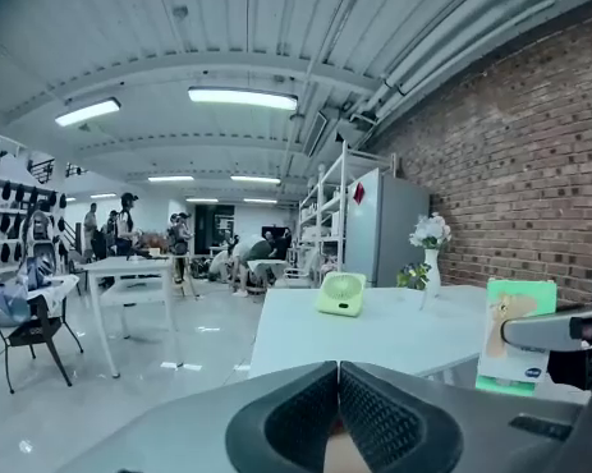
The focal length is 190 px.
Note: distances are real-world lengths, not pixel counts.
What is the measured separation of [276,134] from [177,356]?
3.529m

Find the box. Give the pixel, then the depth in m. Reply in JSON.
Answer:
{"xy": [501, 312], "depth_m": 0.119}

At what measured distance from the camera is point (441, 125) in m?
1.300

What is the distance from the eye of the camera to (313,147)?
3138mm

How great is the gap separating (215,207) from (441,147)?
4.450 m

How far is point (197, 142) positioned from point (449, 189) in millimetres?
4049

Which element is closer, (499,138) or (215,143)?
(499,138)

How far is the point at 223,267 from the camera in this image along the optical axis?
13.482ft

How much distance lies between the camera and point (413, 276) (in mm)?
519

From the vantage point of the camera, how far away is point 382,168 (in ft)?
6.534

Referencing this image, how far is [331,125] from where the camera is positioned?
253.8 cm

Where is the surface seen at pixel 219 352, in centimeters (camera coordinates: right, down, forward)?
(-70.9, 97.9, 149.8)

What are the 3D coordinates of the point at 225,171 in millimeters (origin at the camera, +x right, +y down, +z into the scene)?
(-1681, -1538, 4577)

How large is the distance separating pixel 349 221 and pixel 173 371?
1894 millimetres

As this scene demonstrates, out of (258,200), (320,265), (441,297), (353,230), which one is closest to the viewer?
(441,297)

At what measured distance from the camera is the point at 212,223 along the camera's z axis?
14.835ft

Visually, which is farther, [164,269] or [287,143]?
[287,143]

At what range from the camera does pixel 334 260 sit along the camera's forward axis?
2.274 metres
